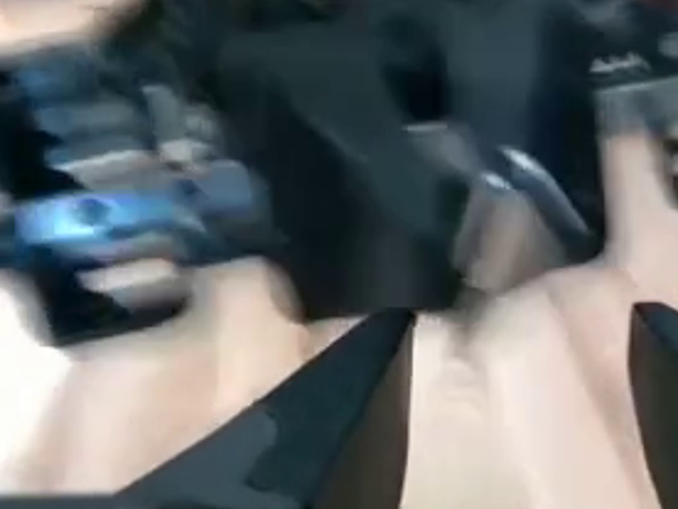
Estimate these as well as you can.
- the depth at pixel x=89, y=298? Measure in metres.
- around 0.191 metres
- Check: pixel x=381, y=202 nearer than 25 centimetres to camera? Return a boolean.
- true
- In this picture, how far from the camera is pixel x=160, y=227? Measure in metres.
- around 0.182 metres
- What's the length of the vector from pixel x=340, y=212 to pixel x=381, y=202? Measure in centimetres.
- around 1.9 centimetres
